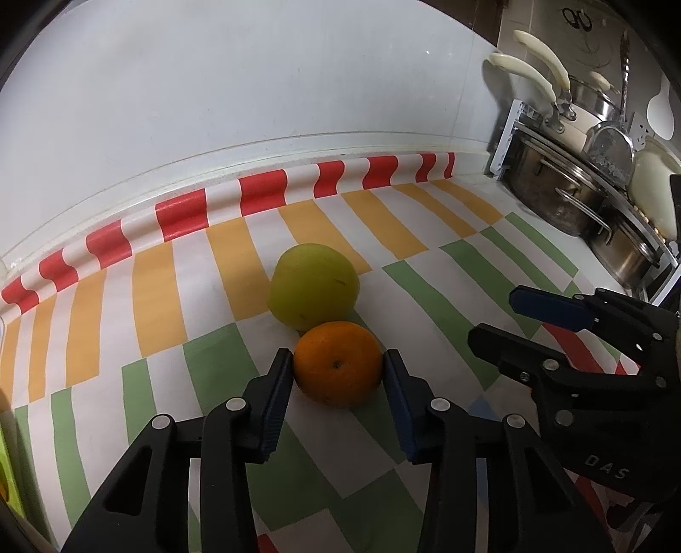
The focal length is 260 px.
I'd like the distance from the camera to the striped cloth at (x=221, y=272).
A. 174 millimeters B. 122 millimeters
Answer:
A. 174 millimeters
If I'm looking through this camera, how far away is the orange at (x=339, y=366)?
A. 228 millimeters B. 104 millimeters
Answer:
B. 104 millimeters
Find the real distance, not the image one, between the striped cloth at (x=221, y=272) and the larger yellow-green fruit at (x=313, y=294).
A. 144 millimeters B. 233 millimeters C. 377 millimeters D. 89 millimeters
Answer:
D. 89 millimeters
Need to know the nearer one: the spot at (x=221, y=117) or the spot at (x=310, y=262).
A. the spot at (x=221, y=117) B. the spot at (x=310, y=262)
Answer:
B. the spot at (x=310, y=262)
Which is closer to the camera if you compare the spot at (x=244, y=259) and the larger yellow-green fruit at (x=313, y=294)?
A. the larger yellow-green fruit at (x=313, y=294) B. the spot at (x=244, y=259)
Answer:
A. the larger yellow-green fruit at (x=313, y=294)
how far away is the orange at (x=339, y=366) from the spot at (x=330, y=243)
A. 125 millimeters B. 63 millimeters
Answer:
A. 125 millimeters
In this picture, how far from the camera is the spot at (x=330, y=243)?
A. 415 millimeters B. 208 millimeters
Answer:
B. 208 millimeters
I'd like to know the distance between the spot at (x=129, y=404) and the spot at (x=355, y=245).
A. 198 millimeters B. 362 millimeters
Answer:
A. 198 millimeters
